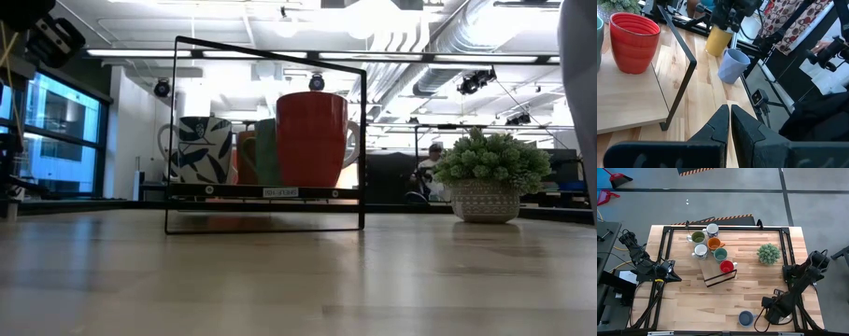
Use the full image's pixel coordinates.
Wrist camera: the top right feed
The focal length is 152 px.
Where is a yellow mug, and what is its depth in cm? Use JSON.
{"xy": [718, 40], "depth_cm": 61.4}
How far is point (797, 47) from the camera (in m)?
2.408
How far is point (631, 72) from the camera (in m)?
0.323
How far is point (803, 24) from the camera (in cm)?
227.2
